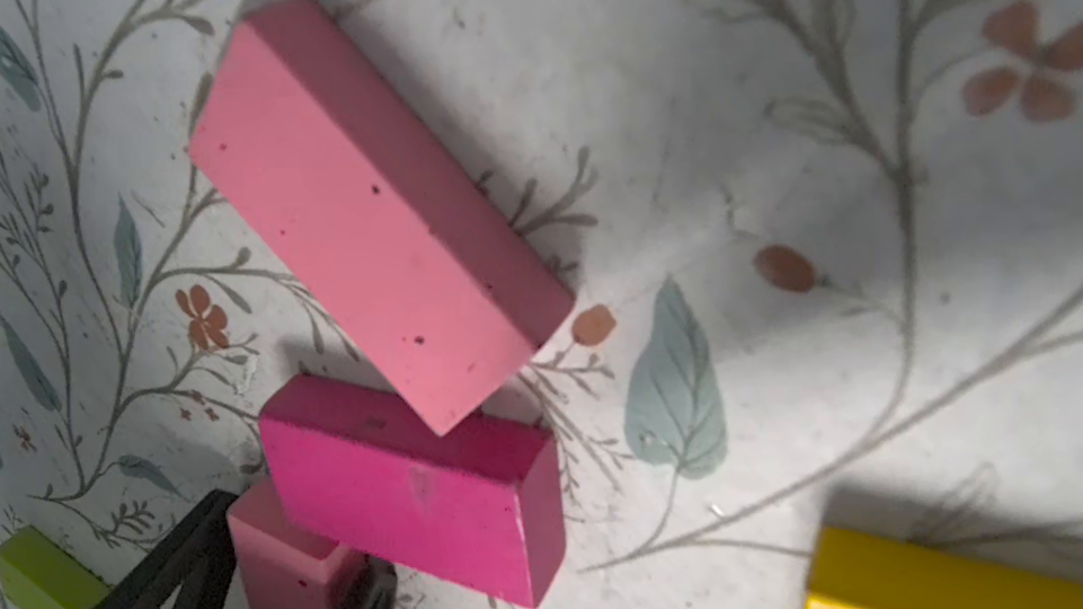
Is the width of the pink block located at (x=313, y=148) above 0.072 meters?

No.

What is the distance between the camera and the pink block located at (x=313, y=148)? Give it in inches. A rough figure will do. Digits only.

4

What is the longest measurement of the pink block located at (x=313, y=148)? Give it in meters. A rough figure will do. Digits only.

0.06

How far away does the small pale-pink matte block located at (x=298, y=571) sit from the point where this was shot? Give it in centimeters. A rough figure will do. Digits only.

17

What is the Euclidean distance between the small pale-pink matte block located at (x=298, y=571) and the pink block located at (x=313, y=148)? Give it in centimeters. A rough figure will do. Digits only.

10

